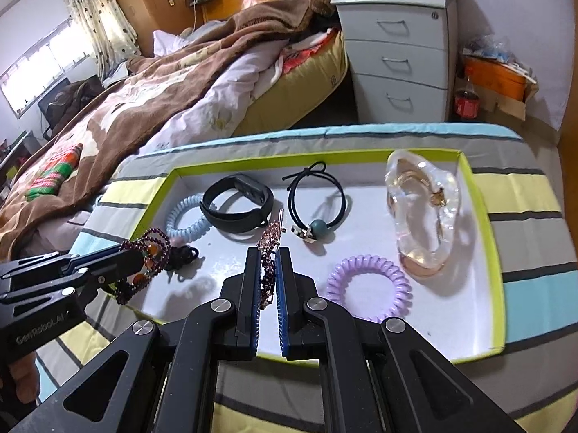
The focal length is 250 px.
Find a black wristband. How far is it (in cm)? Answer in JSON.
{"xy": [231, 223], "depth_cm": 19.6}
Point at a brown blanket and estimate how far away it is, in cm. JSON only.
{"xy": [134, 108], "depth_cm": 72.7}
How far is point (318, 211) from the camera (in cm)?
19.9
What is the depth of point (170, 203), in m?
0.250
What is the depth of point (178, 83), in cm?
84.4
